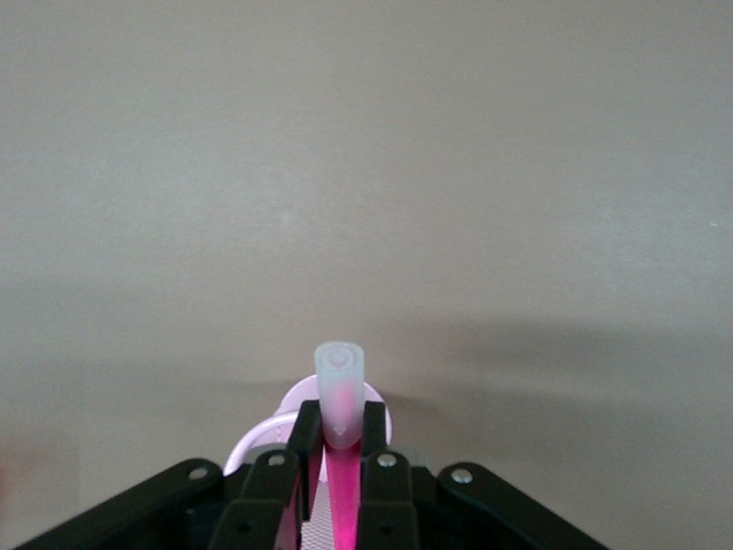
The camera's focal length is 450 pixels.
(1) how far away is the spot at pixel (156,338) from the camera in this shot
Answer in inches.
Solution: About 12.9 in
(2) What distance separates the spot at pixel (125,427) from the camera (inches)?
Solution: About 13.0 in
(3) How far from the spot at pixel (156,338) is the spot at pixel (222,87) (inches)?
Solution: About 7.5 in
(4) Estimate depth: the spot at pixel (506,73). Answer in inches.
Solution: About 12.1 in
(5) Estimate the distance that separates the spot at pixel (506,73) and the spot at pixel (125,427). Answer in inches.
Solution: About 14.9 in
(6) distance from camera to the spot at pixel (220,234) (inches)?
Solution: About 12.7 in
